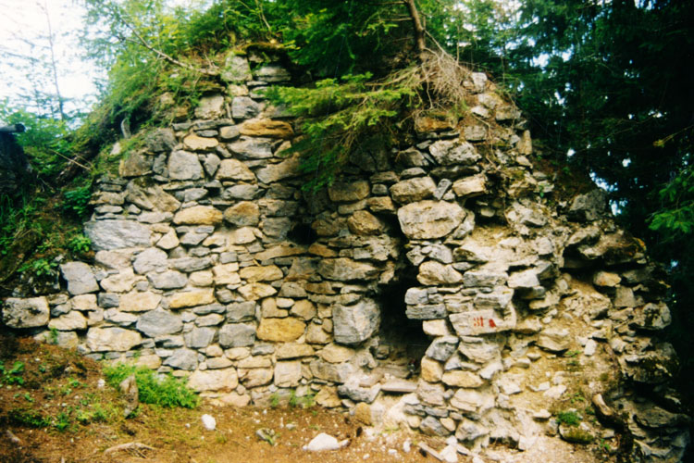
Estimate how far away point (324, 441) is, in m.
3.797
